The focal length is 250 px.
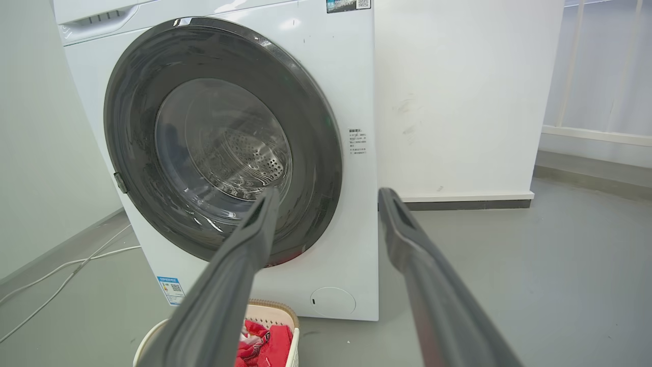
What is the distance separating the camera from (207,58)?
406mm

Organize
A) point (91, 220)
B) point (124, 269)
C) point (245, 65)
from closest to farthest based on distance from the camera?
point (245, 65), point (124, 269), point (91, 220)

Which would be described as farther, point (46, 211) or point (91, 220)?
point (91, 220)

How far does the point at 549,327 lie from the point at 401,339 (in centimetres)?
36.7

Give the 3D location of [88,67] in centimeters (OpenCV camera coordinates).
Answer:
(-45.6, -21.9, 47.1)

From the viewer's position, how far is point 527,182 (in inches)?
40.20

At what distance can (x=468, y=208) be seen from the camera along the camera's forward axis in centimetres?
110.5

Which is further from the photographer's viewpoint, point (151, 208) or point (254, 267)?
point (151, 208)

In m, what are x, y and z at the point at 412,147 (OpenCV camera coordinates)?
(0.367, -0.135, 1.039)

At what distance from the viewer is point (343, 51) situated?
1.313ft

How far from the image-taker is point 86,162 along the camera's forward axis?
45.70 inches

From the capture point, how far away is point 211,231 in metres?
0.555

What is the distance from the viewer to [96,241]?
1.183m

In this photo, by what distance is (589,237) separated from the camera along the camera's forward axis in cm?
85.6

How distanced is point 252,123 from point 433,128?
30.18 inches

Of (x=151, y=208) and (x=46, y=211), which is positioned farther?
(x=46, y=211)

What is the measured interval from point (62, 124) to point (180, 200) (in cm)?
100.0

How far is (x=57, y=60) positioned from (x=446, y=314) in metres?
1.614

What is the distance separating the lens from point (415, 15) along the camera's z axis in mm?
857

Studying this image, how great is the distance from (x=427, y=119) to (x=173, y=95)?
2.837 ft

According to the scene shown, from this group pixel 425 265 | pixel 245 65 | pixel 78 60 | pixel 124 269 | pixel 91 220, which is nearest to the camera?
pixel 425 265

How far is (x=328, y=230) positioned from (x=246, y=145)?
0.824ft

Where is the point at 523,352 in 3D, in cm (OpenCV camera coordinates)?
(44.9, 38.8, 54.0)
